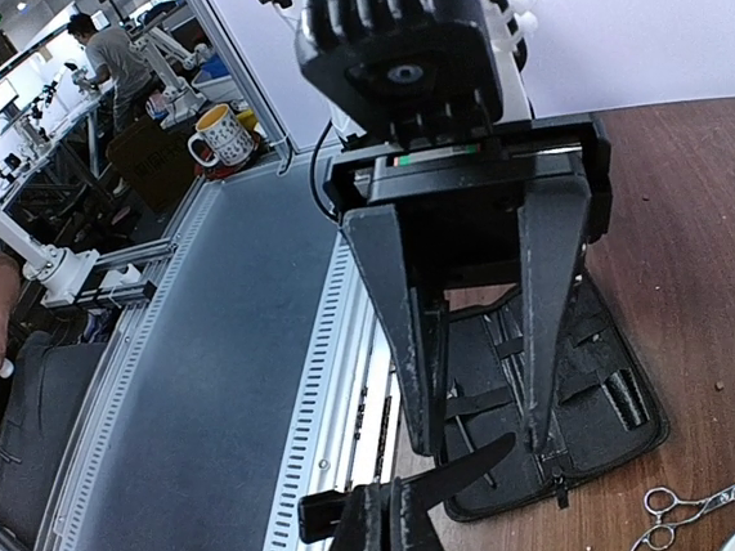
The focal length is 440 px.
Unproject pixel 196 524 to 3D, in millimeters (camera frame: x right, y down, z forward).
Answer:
(-202, 291, 428)

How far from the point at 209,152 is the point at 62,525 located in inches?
31.56

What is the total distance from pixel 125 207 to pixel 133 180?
0.443m

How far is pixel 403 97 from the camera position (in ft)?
0.301

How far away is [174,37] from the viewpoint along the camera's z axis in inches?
44.17

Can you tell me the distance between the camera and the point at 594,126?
0.399 feet

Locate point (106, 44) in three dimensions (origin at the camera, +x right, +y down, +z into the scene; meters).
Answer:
(-1.898, -1.652, 2.456)

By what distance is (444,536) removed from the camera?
1.123ft

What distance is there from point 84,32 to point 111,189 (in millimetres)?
1297

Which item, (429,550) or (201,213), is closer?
(429,550)

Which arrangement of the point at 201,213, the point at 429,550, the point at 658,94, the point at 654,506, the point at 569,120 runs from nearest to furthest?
the point at 429,550
the point at 569,120
the point at 654,506
the point at 658,94
the point at 201,213

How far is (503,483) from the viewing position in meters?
0.346

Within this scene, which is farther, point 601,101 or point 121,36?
point 121,36

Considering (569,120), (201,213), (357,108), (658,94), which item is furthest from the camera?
(201,213)

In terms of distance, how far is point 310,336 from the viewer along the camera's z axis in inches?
21.55

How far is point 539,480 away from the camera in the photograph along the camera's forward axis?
33.5 cm

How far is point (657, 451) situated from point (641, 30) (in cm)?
63.1

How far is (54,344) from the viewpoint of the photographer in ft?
2.833

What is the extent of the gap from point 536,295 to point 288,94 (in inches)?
29.77

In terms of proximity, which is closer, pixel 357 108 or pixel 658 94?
pixel 357 108

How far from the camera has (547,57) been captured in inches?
24.19

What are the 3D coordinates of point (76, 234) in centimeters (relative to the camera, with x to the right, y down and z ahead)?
(-223.0, -30.1, 283.0)
